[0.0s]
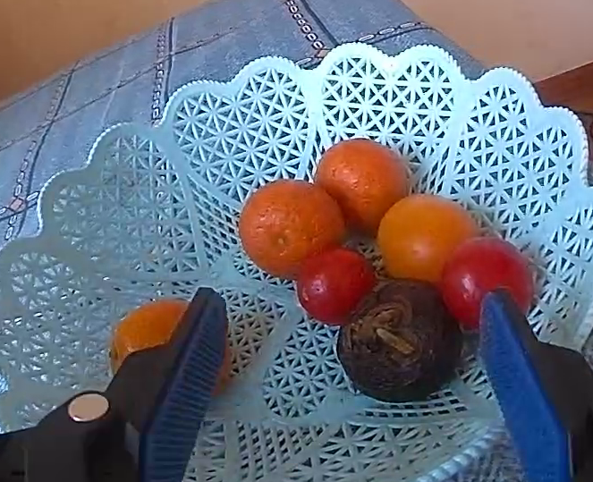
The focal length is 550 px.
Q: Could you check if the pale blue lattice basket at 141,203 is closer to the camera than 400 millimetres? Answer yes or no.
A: Yes.
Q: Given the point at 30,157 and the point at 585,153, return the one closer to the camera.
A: point at 585,153
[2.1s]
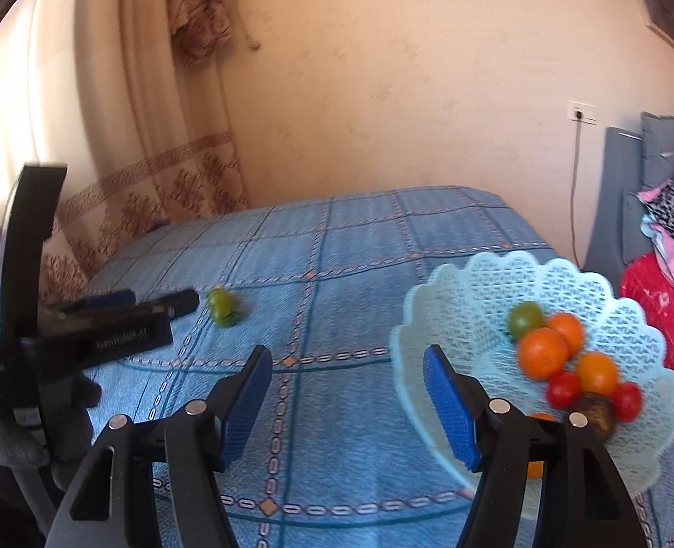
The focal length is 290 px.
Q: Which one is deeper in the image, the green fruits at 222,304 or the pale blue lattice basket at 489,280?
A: green fruits
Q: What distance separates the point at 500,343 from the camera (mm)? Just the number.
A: 203
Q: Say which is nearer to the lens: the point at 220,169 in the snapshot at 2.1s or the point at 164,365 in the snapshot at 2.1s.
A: point at 164,365 in the snapshot at 2.1s
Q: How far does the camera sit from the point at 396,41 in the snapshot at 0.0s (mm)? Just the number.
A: 346
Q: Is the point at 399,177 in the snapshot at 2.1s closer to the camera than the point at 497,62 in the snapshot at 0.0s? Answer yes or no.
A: Yes.
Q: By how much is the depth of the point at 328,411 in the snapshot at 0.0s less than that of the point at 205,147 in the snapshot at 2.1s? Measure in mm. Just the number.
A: 823
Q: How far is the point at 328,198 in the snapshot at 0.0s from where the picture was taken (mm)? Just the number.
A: 203
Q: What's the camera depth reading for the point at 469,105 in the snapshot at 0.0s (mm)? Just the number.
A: 212
